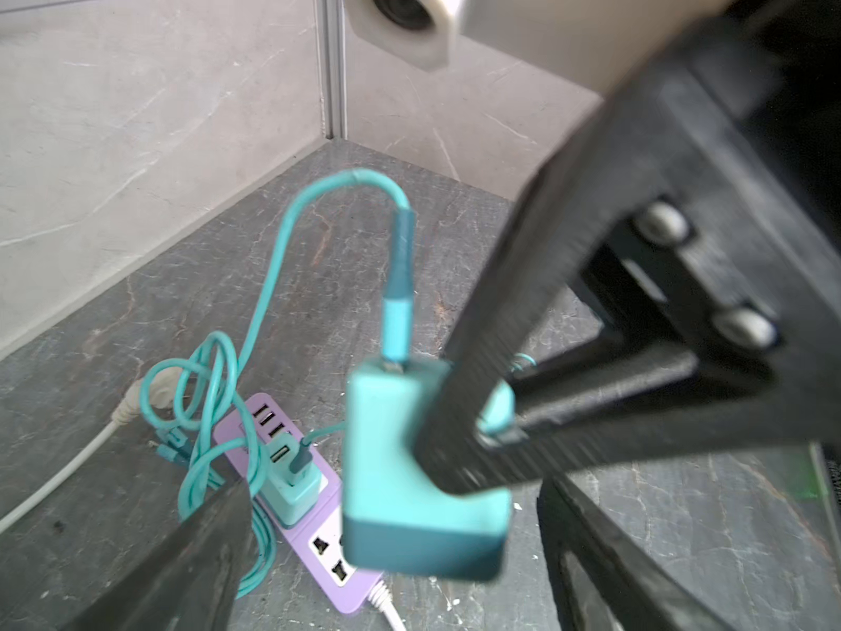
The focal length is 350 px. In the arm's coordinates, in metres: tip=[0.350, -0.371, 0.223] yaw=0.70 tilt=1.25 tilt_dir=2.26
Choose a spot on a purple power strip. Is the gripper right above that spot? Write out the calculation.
Purple power strip: at (348, 588)
Going straight down, the gripper lands at: (393, 502)
Gap right in the image ≈ -0.023 m
Gap up in the image ≈ 0.006 m, ignoring height (the point only appears below the landing spot because of the viewpoint)
Image right, in the arm's axes = (cos(yaw), sin(yaw)) = (cos(0.70), sin(0.70)) = (0.765, 0.644)
Image up, in the arm's axes = (-sin(yaw), cos(yaw)) = (-0.644, 0.765)
Move = gap right · image right + gap up · image up = -0.023 · (0.765, 0.644) + 0.006 · (-0.644, 0.765) = (-0.021, -0.010) m
Goal = tip + move = (0.350, -0.371) + (-0.021, -0.010) = (0.329, -0.381) m
Distance to move = √((-0.021)² + (-0.010)²) = 0.023 m
Lined up (within 0.02 m)? 0.023 ≥ 0.02, so no
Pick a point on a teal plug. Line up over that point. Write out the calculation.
Teal plug: at (288, 491)
Going straight down, the gripper lands at: (393, 502)
Gap right in the image ≈ -0.059 m
Gap up in the image ≈ 0.043 m
Image right, in the arm's axes = (cos(yaw), sin(yaw)) = (cos(0.70), sin(0.70)) = (0.765, 0.644)
Image up, in the arm's axes = (-sin(yaw), cos(yaw)) = (-0.644, 0.765)
Move = gap right · image right + gap up · image up = -0.059 · (0.765, 0.644) + 0.043 · (-0.644, 0.765) = (-0.073, -0.005) m
Goal = tip + move = (0.350, -0.371) + (-0.073, -0.005) = (0.277, -0.376) m
Distance to move = √((-0.073)² + (-0.005)²) = 0.073 m
Lined up before the move (within 0.02 m)? 0.073 ≥ 0.02, so no
